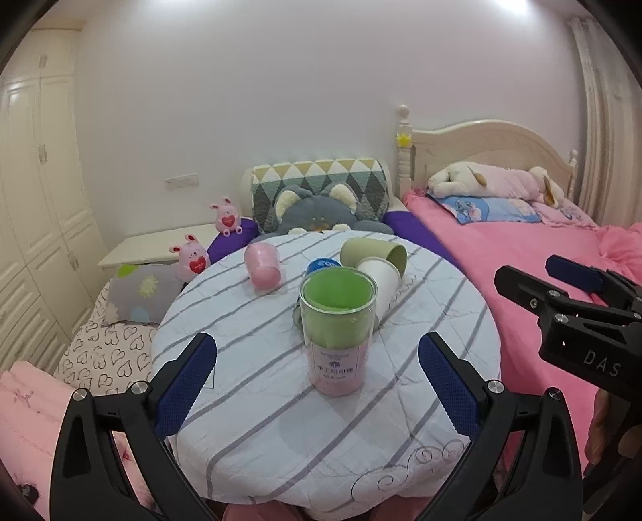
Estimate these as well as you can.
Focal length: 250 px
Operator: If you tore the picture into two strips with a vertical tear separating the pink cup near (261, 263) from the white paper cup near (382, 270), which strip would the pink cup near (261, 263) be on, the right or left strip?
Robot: left
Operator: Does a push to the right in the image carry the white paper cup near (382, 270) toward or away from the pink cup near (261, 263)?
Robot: away from
